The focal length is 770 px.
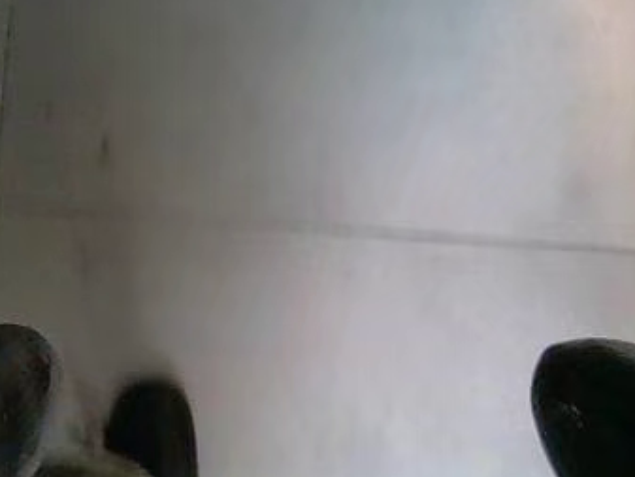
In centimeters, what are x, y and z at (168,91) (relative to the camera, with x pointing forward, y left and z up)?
(64.1, 12.6, 12.3)

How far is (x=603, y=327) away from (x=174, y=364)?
0.362 m

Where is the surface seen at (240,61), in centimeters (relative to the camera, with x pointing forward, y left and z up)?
(65.0, 6.6, 14.8)

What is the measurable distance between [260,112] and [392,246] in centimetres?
15.7

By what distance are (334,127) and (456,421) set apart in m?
0.267

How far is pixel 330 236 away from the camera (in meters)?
0.644

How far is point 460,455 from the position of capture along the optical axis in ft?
2.111

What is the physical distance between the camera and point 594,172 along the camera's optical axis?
0.675 metres

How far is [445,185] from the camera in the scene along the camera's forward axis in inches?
25.91

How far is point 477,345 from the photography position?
2.136 ft

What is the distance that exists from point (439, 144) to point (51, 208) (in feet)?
1.083

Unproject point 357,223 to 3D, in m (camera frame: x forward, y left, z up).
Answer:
(0.647, -0.032, 0.012)

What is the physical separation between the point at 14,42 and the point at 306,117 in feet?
0.837

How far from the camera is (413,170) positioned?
65.6 cm

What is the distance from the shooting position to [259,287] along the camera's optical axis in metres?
0.635

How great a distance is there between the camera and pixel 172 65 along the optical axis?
2.111 ft

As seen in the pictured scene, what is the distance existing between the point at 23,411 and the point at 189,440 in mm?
546

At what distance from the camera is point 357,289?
643 mm
